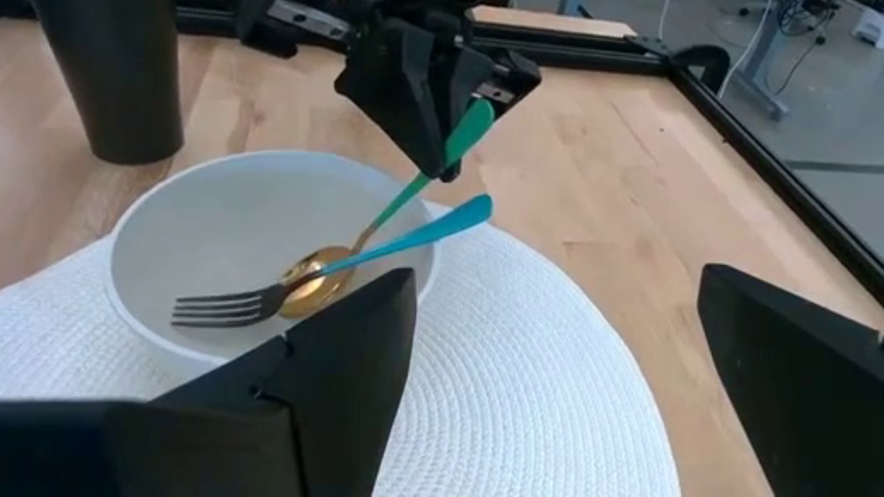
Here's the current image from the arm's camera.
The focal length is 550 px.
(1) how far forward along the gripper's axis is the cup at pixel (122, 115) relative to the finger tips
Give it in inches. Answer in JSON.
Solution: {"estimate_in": 10.4}
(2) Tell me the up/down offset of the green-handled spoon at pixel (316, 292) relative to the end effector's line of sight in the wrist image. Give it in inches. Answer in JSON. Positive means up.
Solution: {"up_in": -3.8}
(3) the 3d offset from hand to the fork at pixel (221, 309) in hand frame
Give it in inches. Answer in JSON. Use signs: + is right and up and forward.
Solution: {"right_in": -6.2, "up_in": -4.1, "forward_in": 6.0}
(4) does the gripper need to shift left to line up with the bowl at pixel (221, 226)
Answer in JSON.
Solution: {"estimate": true}
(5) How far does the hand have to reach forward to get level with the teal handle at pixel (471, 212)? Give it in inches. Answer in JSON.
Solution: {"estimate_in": 6.4}
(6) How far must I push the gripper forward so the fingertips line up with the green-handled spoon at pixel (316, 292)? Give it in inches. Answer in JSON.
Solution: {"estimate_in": 6.3}
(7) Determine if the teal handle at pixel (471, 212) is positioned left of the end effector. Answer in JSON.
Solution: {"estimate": true}
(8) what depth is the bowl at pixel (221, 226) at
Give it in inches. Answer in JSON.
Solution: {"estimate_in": 12.1}
